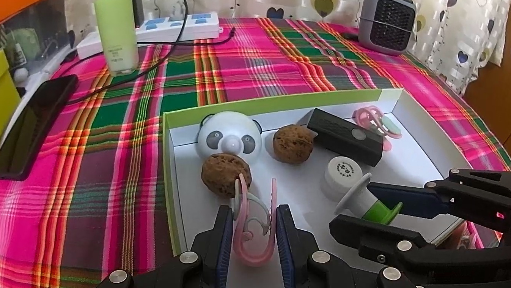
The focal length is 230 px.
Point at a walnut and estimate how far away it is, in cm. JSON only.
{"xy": [225, 174], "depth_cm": 13.6}
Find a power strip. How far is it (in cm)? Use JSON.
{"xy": [180, 27], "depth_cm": 31.3}
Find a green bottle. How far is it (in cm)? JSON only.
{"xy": [116, 20], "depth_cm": 20.5}
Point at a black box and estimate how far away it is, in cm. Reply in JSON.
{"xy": [345, 136], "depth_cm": 17.0}
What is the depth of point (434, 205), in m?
0.104
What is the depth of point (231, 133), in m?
0.159
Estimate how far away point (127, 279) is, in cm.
6.3
